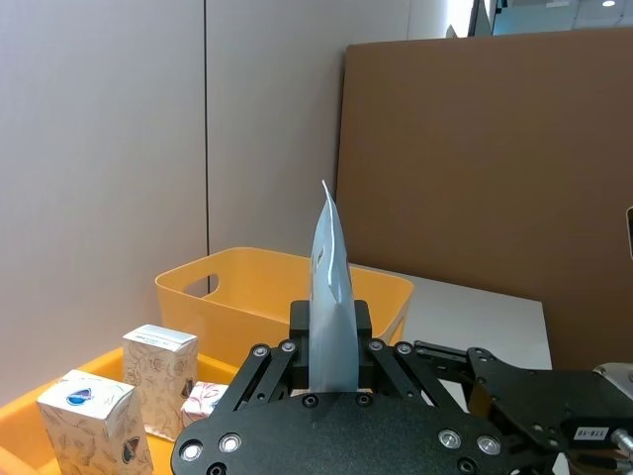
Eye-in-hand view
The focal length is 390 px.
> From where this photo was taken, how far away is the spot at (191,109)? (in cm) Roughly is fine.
about 53 cm
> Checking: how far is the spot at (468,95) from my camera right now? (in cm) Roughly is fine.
about 76 cm
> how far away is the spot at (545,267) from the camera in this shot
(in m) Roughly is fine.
about 0.76 m
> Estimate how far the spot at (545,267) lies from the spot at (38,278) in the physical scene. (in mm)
about 824 mm
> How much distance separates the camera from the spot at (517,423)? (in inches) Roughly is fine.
about 8 in
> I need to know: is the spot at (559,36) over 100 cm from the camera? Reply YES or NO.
NO
